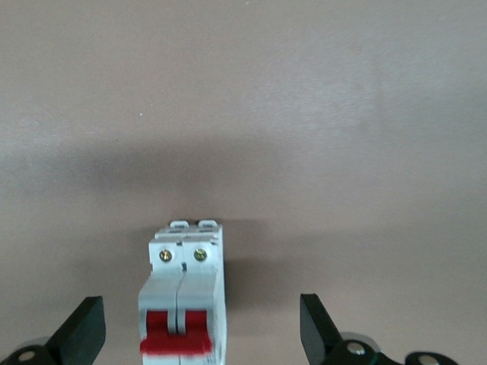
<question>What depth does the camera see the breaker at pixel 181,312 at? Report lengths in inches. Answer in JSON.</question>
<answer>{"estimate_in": 6.0}</answer>
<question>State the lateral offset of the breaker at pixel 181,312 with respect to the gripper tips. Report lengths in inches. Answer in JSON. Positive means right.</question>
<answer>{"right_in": -0.3}</answer>
